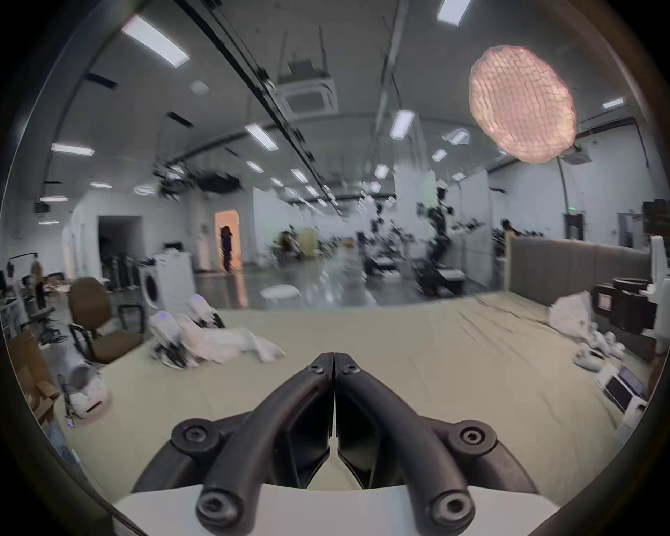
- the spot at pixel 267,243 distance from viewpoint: 6.85m
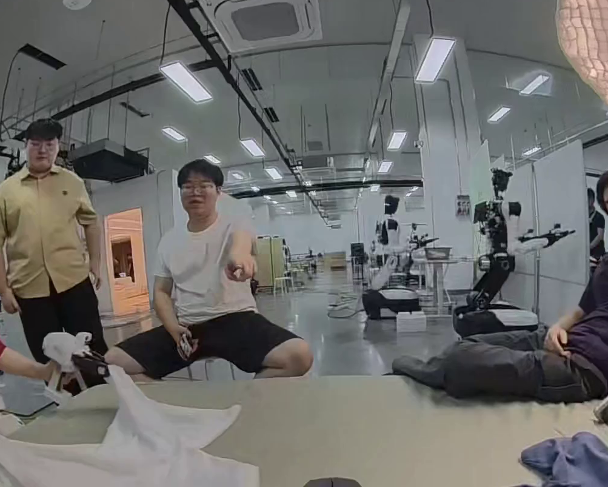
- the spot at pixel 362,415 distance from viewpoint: 0.71m
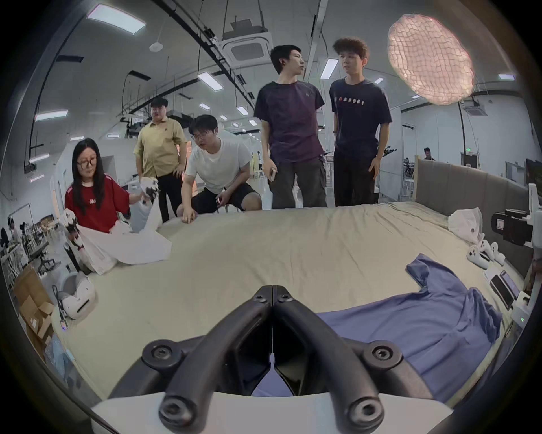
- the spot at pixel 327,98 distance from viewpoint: 4.73m
